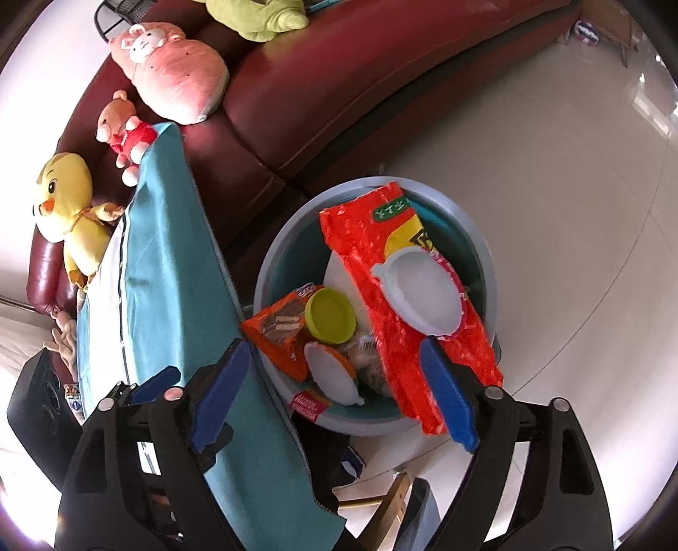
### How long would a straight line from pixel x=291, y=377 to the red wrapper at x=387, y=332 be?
about 4.7 in

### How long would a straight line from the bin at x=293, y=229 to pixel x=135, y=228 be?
about 13.9 in

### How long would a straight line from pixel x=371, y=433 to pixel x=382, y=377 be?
about 2.0 in

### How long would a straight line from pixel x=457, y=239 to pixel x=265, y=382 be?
about 8.6 in

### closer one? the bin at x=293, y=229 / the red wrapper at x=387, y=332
the red wrapper

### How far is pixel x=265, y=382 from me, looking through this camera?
about 9.2 in

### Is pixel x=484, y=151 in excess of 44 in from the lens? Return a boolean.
false

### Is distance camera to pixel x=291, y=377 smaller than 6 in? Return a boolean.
false

